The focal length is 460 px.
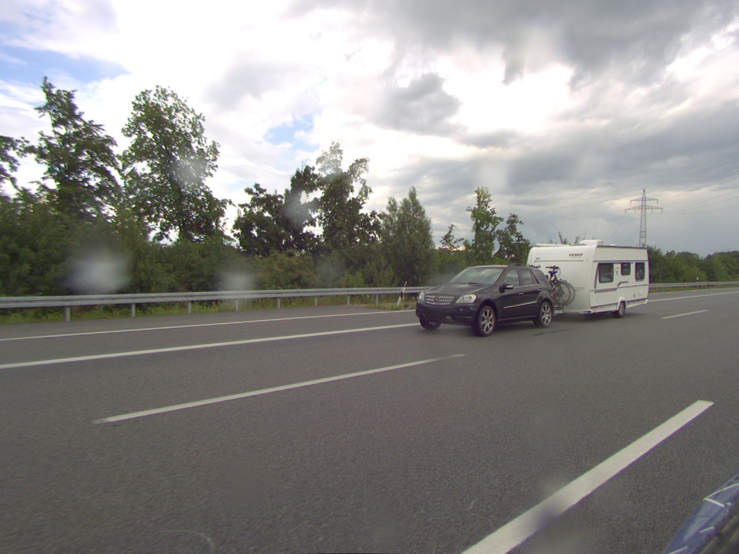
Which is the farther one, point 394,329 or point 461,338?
point 394,329

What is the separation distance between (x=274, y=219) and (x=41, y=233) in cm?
1460

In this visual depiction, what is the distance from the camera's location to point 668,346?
31.3 feet

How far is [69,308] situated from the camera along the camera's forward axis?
16.9 m

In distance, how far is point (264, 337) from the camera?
10266 mm

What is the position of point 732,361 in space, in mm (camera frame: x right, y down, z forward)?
(6160, 1381, 8070)

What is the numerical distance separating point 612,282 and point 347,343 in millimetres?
10619

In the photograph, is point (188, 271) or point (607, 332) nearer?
point (607, 332)

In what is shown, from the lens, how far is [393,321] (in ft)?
45.7

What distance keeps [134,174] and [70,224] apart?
353 inches

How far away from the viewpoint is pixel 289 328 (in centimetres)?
1190

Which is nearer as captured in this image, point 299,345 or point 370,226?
point 299,345

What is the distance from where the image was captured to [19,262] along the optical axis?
15.5 meters

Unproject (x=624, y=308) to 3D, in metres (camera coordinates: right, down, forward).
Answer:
(8.88, 1.06, 16.41)

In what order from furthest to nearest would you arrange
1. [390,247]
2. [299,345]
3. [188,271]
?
[390,247], [188,271], [299,345]

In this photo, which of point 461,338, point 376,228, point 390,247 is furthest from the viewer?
point 376,228

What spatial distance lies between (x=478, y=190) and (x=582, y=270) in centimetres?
3374

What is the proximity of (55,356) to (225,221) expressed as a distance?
1609 centimetres

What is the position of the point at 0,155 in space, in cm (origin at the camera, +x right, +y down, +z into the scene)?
(-2192, -696, 2629)

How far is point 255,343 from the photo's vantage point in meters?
9.51

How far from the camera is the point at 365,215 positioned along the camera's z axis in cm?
3701

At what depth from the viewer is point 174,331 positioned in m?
11.3

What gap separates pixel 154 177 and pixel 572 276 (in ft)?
90.6
